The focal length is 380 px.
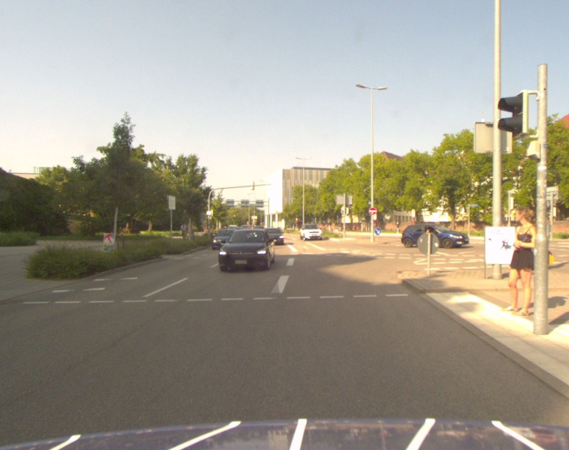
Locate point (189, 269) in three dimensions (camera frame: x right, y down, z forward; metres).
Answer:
(-3.75, 1.76, 15.27)

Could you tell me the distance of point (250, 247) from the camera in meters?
12.9

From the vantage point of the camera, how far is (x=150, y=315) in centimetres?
746

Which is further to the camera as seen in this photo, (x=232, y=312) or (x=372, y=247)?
(x=372, y=247)

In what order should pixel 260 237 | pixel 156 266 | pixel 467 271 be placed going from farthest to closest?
pixel 156 266
pixel 260 237
pixel 467 271

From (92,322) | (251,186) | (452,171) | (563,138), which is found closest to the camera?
(92,322)

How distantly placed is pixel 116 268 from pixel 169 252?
299 inches

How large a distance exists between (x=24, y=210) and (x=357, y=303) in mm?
37032

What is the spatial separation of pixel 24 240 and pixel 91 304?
2064cm

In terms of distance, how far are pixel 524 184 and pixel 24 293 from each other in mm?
65516

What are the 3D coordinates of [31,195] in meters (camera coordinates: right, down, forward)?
(-24.35, -2.79, 37.99)

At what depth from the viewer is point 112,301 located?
8.97m

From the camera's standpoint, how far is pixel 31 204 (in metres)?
37.7

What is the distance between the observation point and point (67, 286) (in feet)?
37.2

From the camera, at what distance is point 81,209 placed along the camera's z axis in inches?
1326

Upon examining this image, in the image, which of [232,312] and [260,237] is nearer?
[232,312]

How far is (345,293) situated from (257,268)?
14.2 feet

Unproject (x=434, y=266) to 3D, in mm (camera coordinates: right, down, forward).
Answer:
(5587, 1545, 13633)

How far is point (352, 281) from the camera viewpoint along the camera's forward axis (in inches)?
421

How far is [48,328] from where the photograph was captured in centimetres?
673

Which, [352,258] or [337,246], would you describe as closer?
[352,258]

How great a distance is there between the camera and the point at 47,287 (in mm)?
11028

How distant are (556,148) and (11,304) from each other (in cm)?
6692
